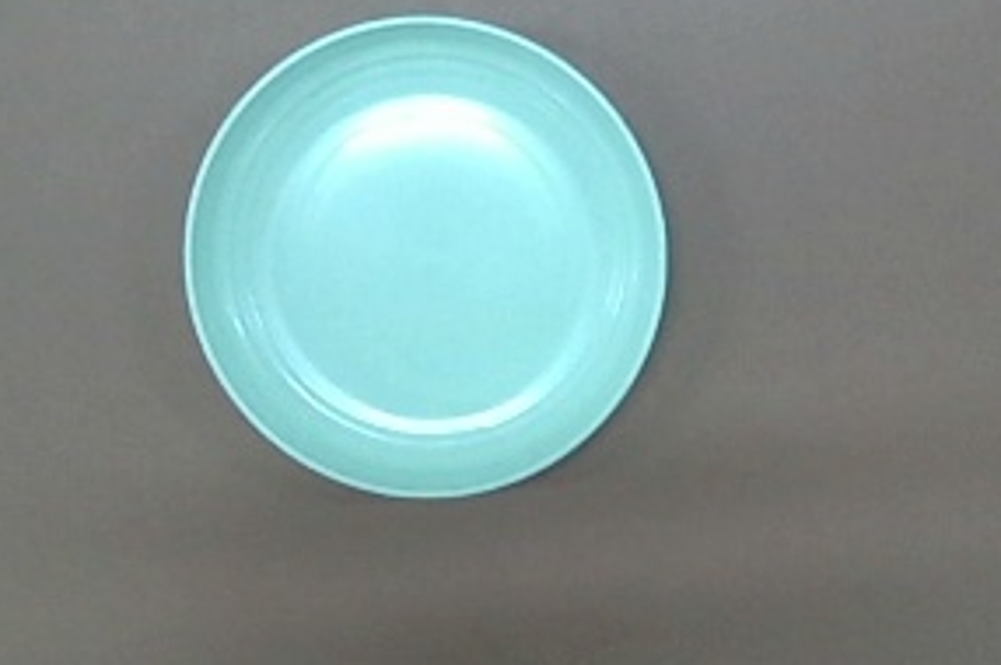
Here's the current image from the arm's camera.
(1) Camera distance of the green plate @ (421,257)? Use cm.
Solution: I'd say 57.1 centimetres.
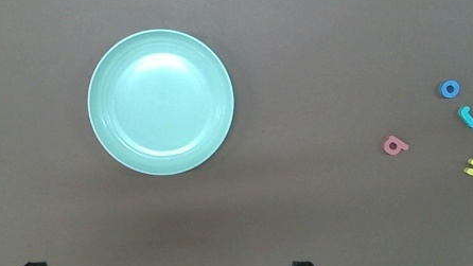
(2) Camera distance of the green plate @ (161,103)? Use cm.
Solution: I'd say 57.1 centimetres.
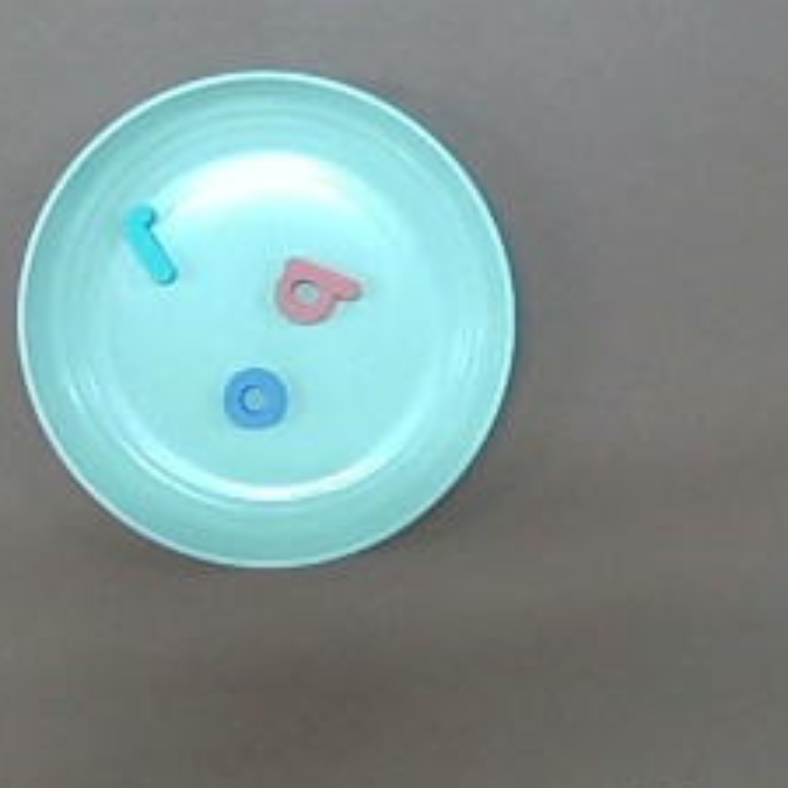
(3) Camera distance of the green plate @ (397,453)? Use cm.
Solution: I'd say 55.2 centimetres.
